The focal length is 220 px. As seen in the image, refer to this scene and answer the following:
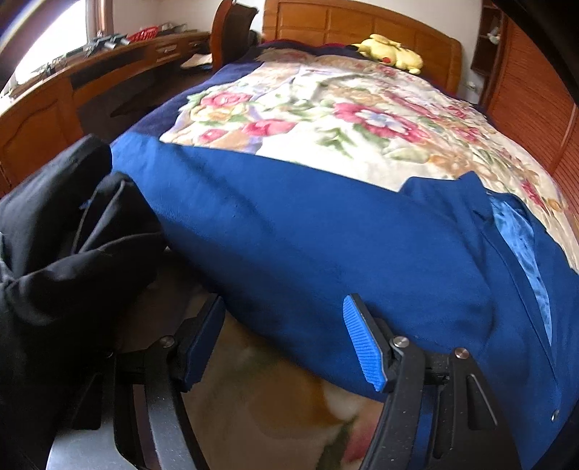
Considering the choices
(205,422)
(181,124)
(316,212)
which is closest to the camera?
(205,422)

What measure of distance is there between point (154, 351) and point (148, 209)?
0.066 metres

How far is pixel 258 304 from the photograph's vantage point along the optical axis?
4.69 inches

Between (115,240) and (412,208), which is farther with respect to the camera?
(412,208)

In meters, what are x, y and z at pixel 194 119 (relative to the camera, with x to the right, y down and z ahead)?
(-0.148, -0.207, 0.312)

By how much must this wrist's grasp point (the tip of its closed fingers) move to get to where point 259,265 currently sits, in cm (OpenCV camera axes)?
(-1.4, -2.2, 0.2)

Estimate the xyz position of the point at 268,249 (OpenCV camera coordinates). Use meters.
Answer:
(-0.009, 0.004, 0.140)

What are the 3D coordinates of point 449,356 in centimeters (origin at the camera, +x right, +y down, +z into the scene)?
(6.6, 4.5, 6.2)

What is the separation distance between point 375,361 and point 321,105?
0.439m

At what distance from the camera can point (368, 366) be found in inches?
2.78

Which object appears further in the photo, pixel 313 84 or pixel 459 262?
pixel 313 84

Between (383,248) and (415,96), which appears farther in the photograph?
(415,96)

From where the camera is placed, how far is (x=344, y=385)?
0.316 feet

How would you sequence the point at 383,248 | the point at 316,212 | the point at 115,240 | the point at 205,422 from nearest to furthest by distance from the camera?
the point at 115,240 < the point at 205,422 < the point at 383,248 < the point at 316,212

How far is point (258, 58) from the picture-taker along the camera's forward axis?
2.586 feet

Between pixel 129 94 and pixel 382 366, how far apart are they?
1.303 m

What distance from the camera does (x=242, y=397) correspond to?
100 millimetres

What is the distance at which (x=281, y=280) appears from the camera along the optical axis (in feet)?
0.416

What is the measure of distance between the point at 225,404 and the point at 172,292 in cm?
8.1

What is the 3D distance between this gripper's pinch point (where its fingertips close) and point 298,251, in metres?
0.032

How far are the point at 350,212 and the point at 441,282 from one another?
0.255ft

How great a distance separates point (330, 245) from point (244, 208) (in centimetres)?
7.1

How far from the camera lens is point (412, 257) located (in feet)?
0.379

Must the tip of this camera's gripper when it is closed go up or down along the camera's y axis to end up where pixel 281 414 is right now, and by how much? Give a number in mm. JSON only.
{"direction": "down", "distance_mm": 58}

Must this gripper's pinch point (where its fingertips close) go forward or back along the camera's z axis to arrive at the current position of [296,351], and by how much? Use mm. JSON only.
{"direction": "back", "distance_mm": 23}

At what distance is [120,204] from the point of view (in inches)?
2.99

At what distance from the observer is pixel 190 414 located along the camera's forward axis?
0.296ft
